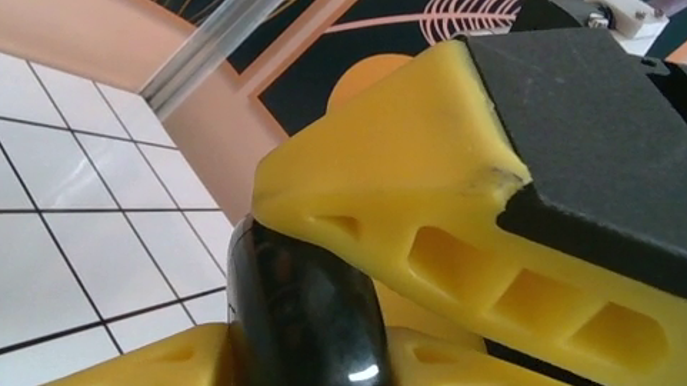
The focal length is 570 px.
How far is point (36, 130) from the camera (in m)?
0.501
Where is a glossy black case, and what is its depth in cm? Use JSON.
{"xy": [307, 372], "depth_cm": 6.7}
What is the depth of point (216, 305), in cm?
53.1
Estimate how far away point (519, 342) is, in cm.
7.6
